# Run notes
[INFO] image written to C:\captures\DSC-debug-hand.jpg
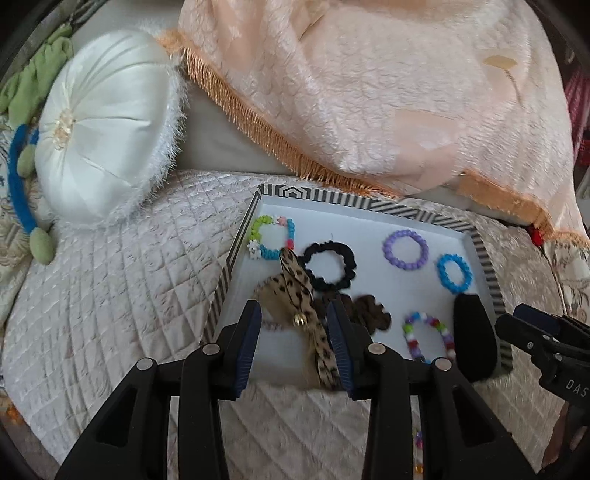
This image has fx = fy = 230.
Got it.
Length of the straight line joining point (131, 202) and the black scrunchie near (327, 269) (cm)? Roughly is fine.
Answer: 29 centimeters
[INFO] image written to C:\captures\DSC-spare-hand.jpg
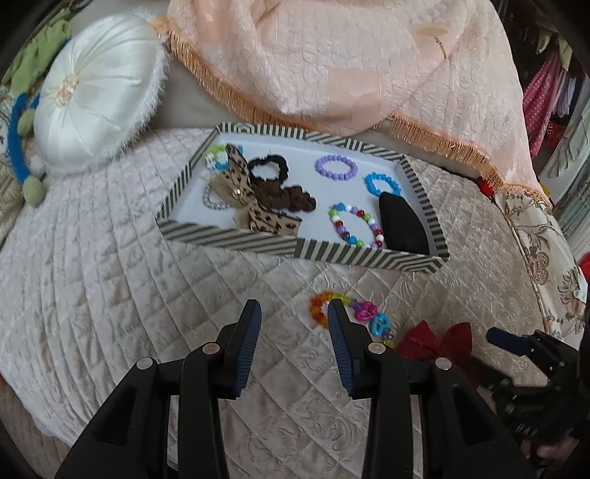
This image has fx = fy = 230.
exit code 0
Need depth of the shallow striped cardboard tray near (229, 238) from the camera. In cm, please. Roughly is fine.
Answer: 21 centimeters
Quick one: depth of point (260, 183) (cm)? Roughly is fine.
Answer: 27 centimeters
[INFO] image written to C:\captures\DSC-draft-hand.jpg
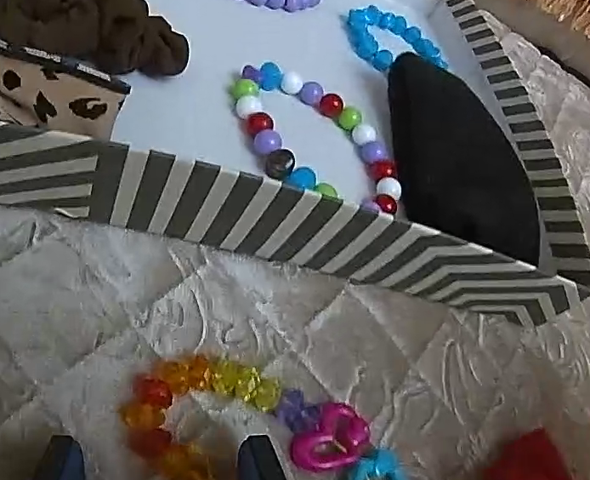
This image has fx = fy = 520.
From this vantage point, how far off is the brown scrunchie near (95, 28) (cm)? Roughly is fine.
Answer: 15 centimeters
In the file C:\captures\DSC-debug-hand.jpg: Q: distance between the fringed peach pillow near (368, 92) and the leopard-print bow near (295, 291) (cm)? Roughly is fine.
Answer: 28 centimeters
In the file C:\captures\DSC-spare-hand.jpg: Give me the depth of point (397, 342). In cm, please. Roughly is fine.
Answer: 19 centimeters
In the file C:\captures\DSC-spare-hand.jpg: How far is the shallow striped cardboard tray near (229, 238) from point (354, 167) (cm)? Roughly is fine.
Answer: 24 centimeters
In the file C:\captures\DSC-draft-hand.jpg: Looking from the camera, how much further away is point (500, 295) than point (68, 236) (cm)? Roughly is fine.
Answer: 4 centimeters
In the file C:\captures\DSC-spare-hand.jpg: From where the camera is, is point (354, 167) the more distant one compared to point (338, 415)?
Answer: Yes
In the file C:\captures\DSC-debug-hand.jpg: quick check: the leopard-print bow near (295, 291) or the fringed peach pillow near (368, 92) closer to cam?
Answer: The leopard-print bow
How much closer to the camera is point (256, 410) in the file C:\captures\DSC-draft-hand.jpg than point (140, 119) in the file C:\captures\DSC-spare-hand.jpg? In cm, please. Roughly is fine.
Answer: 15 centimeters
